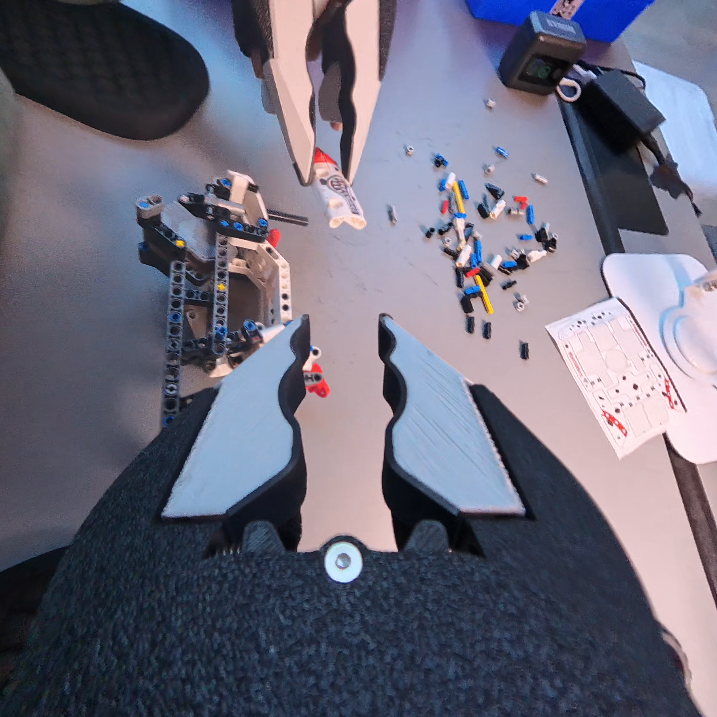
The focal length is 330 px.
- farther of the surface at (292, 124) and the surface at (396, 190): surface at (396, 190)
- 3D dist the surface at (396, 190) to the surface at (676, 398) (cm): 35
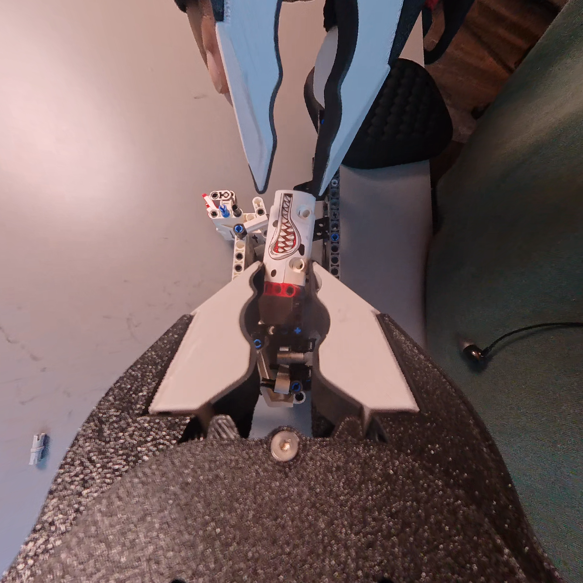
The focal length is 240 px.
- farther of the surface at (14, 178) and the surface at (266, 18): surface at (14, 178)
- 3D dist the surface at (391, 58) to the surface at (14, 178) (cm): 25
